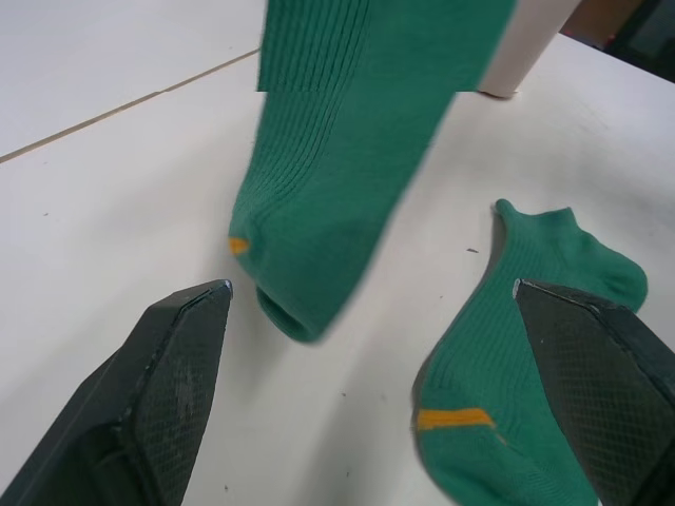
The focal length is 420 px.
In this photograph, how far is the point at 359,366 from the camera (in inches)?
7.08

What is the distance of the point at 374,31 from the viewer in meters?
0.112

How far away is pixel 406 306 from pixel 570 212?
0.498 feet

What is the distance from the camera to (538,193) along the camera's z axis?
0.301 meters

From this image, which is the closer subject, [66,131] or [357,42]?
[357,42]

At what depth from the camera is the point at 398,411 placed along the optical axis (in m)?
0.171

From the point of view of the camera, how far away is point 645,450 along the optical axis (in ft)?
0.199

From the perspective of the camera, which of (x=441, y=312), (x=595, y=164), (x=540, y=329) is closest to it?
(x=540, y=329)

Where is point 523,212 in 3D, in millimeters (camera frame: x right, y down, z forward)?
(127, -27, 280)

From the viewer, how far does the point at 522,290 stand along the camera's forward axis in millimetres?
99

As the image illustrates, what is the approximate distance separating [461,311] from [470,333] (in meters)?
0.015

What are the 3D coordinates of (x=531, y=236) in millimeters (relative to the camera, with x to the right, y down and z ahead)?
(121, -10, 257)

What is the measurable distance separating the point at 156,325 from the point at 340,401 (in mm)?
113

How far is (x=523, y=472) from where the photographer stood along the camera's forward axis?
157 mm

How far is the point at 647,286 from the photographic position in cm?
25.0

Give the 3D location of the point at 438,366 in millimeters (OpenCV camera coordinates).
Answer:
(45, 50, 183)

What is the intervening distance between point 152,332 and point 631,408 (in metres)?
0.077

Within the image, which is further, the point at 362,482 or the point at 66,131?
the point at 66,131

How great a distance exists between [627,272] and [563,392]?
8.62 inches

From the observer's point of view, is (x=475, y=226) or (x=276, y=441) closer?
(x=276, y=441)

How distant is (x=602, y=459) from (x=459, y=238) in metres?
0.187

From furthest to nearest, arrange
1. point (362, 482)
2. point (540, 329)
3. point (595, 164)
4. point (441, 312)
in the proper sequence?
point (595, 164) → point (441, 312) → point (362, 482) → point (540, 329)

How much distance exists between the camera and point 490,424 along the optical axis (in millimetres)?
168
